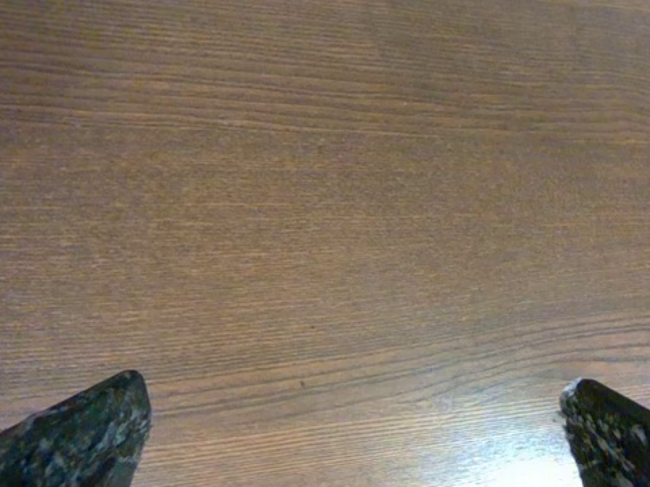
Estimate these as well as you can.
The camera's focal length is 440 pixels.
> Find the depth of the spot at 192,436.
9.9 in
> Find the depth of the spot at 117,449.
3.4 in
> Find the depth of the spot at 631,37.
12.6 in
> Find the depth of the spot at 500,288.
11.2 in
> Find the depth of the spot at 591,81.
12.2 in
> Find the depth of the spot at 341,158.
10.9 in
